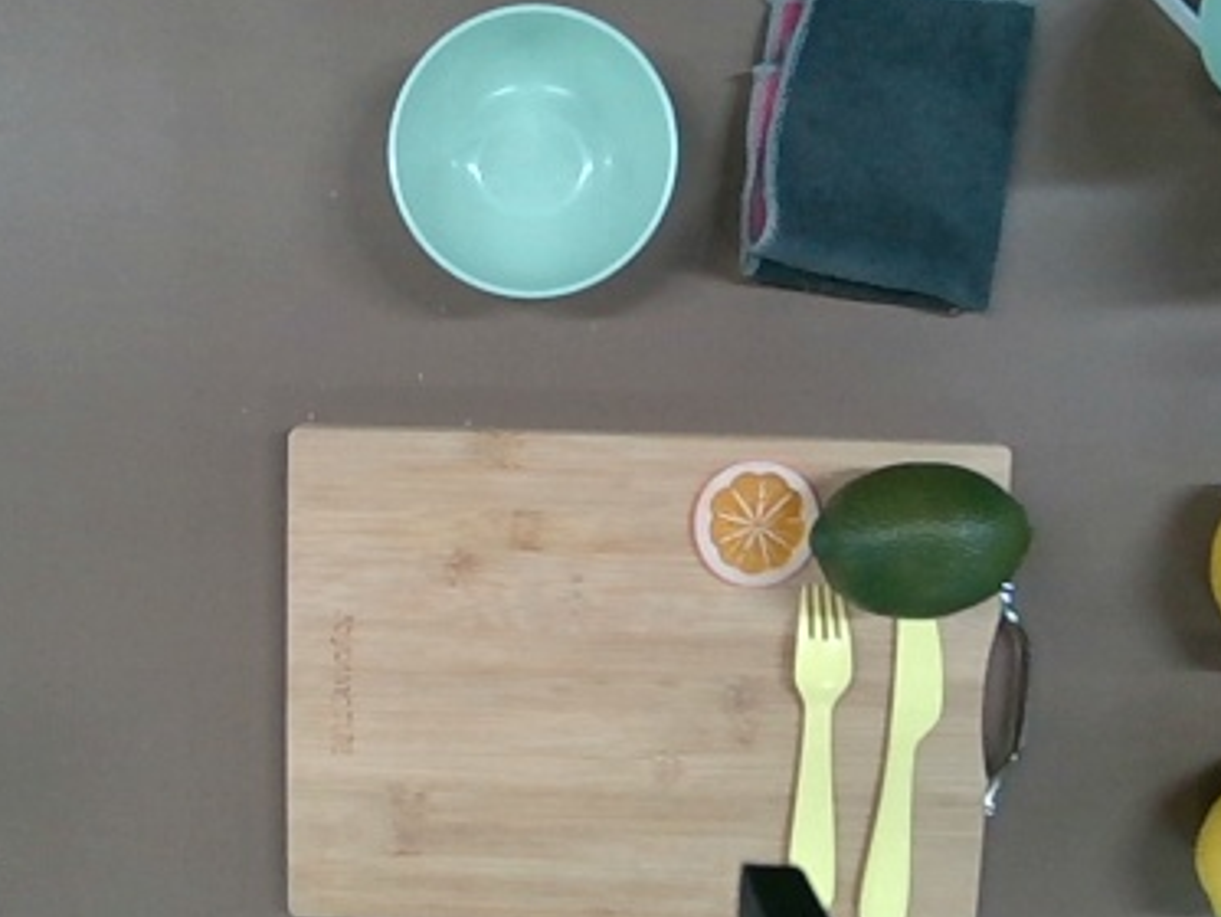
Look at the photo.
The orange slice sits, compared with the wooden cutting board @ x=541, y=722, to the right in the photo.
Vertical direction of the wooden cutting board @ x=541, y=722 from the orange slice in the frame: down
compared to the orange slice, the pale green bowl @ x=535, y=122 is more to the left in this shot.
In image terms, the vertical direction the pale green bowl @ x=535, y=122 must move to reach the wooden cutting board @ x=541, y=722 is down.
